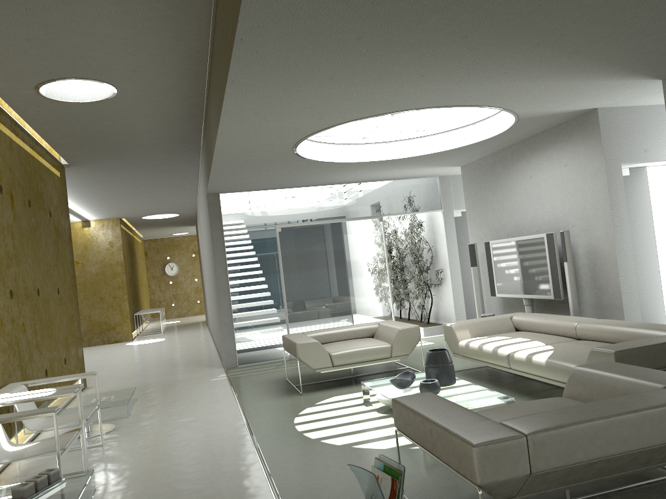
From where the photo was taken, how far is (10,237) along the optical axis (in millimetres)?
5622

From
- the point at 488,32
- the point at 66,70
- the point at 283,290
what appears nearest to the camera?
the point at 488,32

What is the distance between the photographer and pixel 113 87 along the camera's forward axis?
17.9 ft

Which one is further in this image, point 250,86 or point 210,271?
point 210,271

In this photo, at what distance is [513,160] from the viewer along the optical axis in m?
7.62

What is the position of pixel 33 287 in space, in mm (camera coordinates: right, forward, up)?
(-3244, 6247, -412)

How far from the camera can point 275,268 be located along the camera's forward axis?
359 inches

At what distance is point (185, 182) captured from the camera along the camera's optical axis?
1111cm

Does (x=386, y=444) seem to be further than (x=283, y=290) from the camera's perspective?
No

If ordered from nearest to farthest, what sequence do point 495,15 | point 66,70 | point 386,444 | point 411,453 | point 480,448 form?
point 480,448
point 495,15
point 411,453
point 386,444
point 66,70

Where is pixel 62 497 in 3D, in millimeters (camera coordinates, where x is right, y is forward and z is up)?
(-1455, 3097, -1332)

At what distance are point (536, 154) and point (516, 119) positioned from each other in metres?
1.21

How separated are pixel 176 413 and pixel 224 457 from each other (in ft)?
6.17

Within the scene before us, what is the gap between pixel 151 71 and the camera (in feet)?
17.0

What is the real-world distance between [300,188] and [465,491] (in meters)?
6.55

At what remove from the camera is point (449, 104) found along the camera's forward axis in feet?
17.1

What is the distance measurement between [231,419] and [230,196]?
13.9ft

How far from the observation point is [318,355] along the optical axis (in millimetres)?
6398

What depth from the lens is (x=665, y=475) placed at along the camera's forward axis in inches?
127

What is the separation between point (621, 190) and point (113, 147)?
6.29 metres

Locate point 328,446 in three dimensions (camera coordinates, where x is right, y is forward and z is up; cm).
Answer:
(-3, 443, -151)

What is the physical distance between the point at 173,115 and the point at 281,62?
3.33m

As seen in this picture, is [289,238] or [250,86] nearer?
[250,86]
